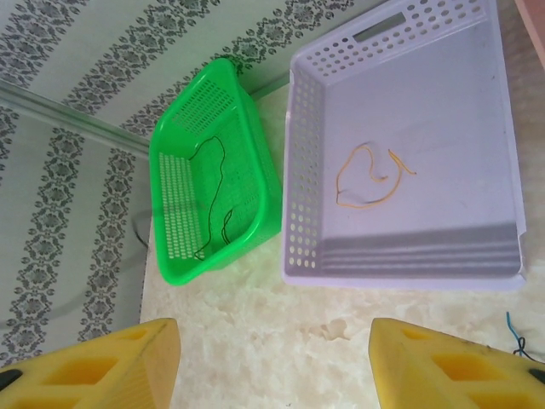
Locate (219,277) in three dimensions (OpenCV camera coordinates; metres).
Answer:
(-0.098, 0.127, 0.617)

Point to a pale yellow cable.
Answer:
(370,175)

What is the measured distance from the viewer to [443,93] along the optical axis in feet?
1.358

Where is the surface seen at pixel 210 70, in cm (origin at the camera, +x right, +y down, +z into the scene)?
(-11.5, -25.7, 62.2)

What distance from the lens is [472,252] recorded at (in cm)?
35.5

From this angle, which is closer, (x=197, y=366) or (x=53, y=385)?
(x=53, y=385)

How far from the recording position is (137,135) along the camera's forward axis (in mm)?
882

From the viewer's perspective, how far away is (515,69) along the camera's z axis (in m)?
0.368

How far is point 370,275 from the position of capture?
0.424 metres

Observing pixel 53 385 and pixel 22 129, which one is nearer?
pixel 53 385

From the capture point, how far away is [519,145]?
1.147 ft

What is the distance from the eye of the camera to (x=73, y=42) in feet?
1.907

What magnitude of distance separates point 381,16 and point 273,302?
1.382ft

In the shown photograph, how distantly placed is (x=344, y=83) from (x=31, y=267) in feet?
2.307

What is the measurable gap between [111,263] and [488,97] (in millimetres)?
808

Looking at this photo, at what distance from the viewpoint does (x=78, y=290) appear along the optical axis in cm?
74.0

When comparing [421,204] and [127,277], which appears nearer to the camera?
[421,204]

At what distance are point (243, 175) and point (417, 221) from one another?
0.331 metres
